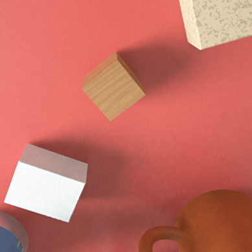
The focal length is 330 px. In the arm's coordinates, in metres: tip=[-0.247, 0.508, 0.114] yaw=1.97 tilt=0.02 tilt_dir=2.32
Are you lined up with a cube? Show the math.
Cube: pixel (112, 86)
Where the gripper would land: (109, 84)
Offset right in the image ≈ 0.001 m
Offset up in the image ≈ -0.002 m
Image right, in the arm's axes = (cos(yaw), sin(yaw)) = (cos(1.97), sin(1.97)) = (-0.389, 0.921)
Image up, in the arm's axes = (-sin(yaw), cos(yaw)) = (-0.921, -0.389)
Move = offset right · image right + offset up · image up = 0.001 · (-0.389, 0.921) + (-0.002) · (-0.921, -0.389) = (0.001, 0.002) m
Goal = tip + move = (-0.247, 0.508) + (0.001, 0.002) = (-0.246, 0.510) m
Distance to move = √(0.001² + 0.002²) = 0.002 m
Lined up (within 0.02 m)? 0.002 < 0.02, so yes
